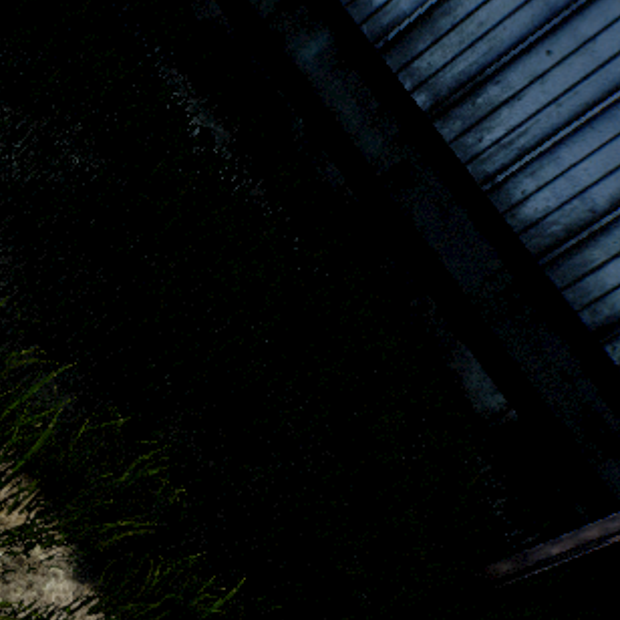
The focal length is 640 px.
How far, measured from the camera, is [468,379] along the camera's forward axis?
36.0 feet

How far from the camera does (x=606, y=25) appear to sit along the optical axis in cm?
1076

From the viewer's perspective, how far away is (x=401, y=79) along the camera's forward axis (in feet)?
36.5

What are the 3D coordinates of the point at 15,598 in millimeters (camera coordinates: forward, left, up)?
(2766, 1395, -1367)

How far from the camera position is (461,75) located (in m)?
11.0

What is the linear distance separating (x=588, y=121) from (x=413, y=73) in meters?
2.73

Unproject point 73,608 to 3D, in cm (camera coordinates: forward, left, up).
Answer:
(288, 115, -146)

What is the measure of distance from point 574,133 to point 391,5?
139 inches

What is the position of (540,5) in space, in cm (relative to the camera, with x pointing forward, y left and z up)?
(1088, -336, 458)

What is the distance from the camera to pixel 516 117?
10.9 m

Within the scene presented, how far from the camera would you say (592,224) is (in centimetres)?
1076

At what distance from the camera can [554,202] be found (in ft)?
35.6

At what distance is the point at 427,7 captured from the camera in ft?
36.0

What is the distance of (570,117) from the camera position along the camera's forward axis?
10.8 meters
